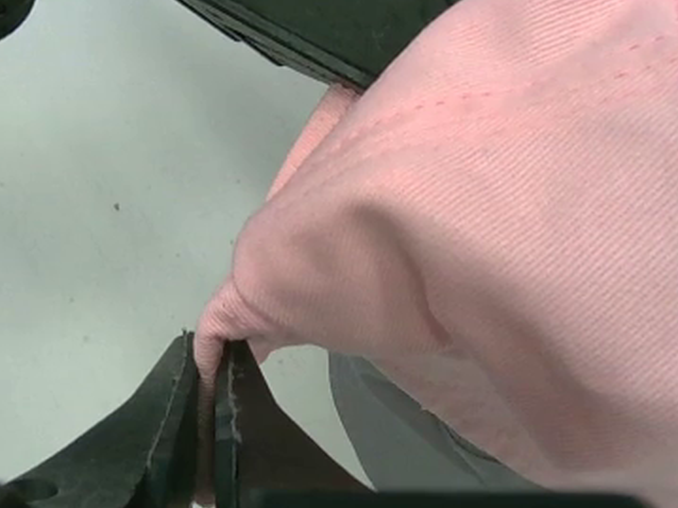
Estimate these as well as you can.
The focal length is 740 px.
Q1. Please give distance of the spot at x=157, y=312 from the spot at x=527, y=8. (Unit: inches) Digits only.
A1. 17.4

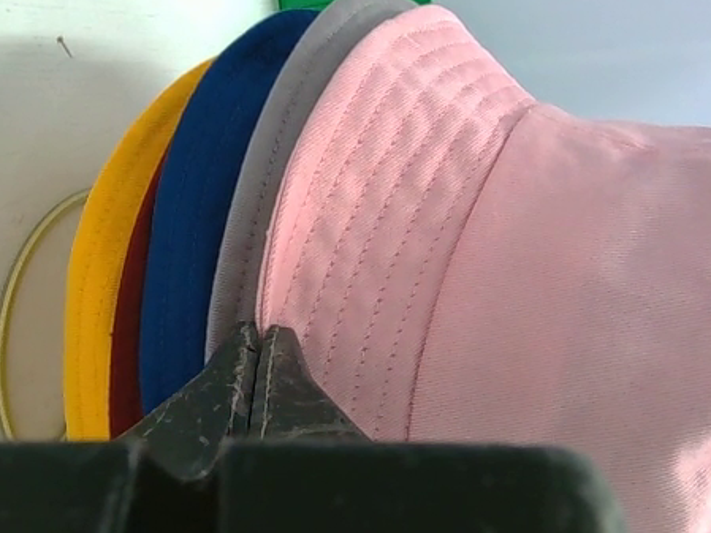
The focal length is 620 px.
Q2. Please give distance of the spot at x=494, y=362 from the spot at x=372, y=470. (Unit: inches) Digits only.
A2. 4.6

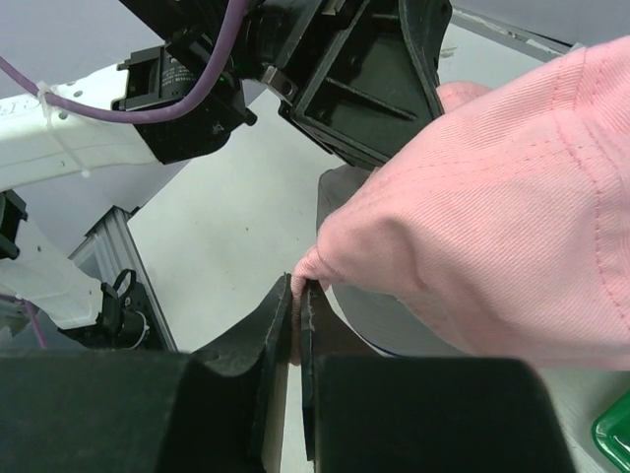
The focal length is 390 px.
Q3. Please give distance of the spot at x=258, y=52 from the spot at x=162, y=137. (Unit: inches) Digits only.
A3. 3.7

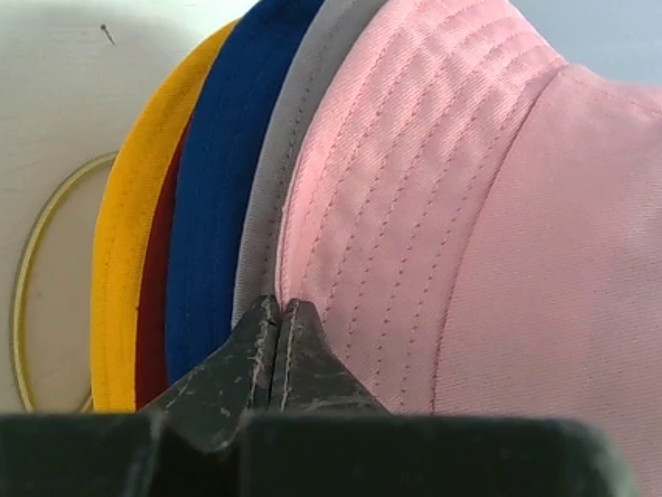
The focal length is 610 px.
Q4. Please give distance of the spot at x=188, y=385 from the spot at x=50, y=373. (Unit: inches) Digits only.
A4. 6.3

